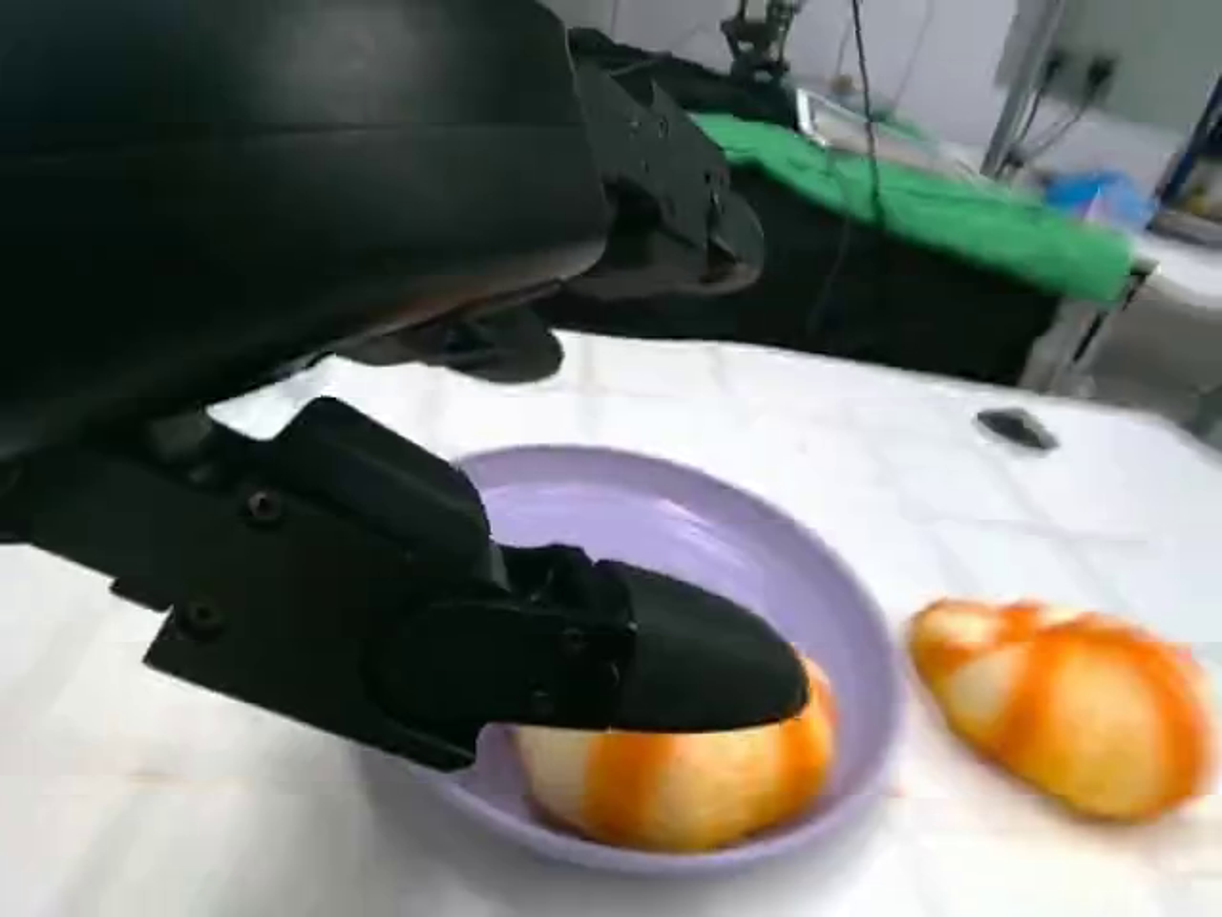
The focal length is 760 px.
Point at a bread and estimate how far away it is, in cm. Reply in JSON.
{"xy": [669, 774], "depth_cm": 19.4}
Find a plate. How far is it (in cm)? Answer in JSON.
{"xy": [650, 526], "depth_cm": 34.3}
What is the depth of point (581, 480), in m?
0.348
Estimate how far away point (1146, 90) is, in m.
1.095
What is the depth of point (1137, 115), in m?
1.115
